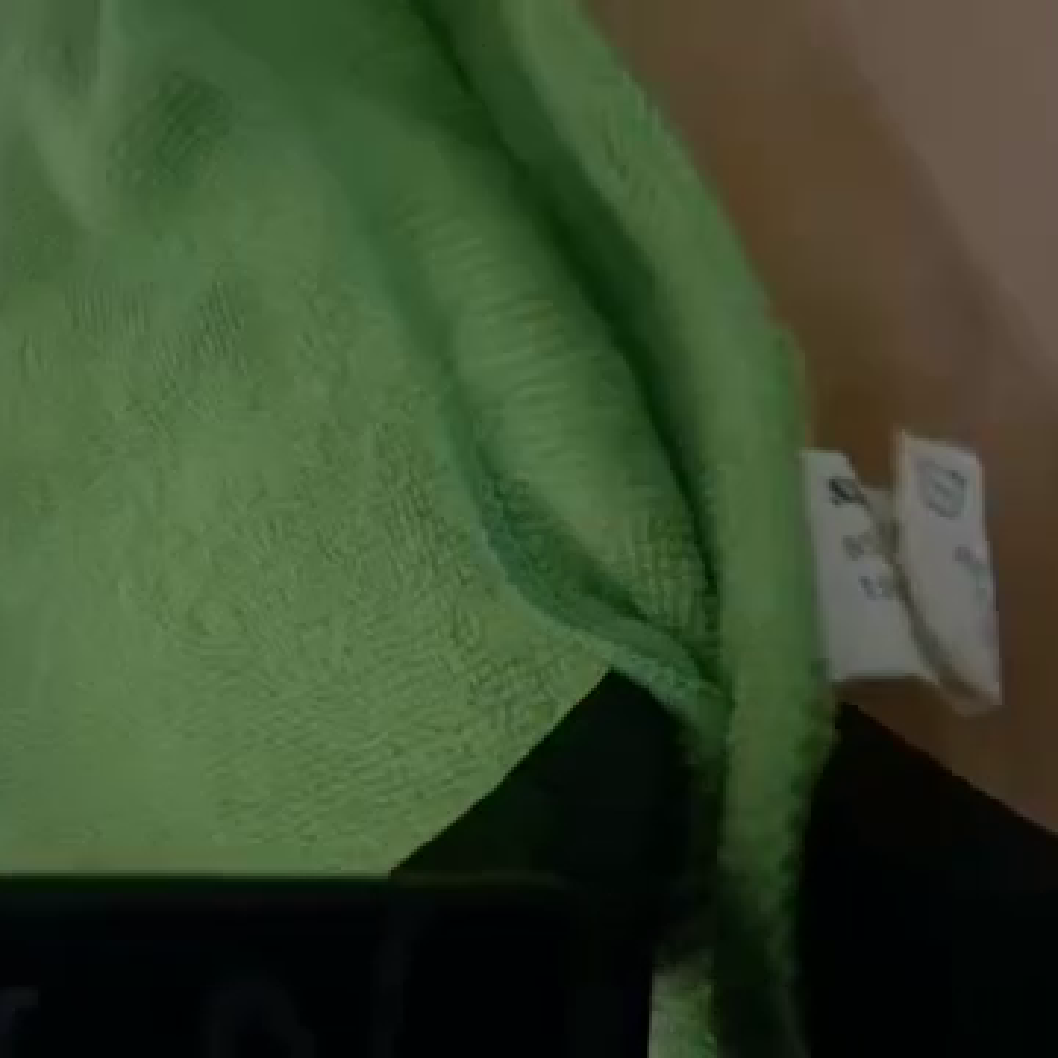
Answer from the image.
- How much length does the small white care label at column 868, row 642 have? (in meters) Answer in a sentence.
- The span of the small white care label at column 868, row 642 along its longest direction is 0.025 metres.
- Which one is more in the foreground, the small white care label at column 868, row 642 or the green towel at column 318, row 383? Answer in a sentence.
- Depth-wise, of the small white care label at column 868, row 642 and the green towel at column 318, row 383, the nearer is the small white care label.
